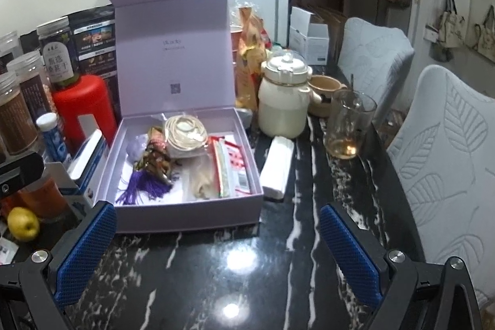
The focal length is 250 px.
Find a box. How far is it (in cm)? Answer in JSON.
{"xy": [173, 36], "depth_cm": 43.6}
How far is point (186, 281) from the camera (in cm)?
25.4
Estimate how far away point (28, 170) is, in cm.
11.6
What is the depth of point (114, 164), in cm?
37.8
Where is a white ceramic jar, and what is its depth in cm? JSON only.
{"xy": [284, 92], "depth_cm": 41.1}
